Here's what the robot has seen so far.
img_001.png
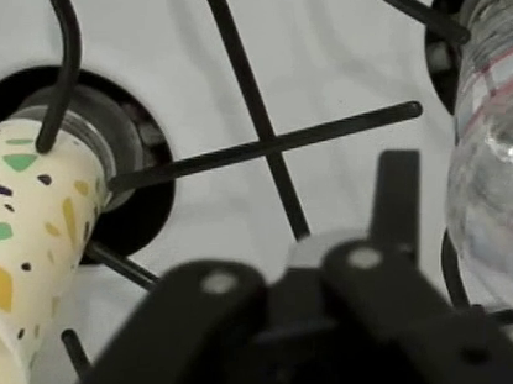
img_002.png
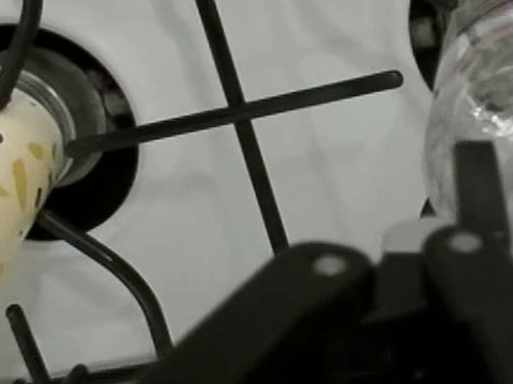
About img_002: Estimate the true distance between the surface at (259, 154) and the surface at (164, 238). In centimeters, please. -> 8.8
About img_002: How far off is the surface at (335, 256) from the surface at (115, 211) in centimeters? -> 31.5
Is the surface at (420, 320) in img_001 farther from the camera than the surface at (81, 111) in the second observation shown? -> No
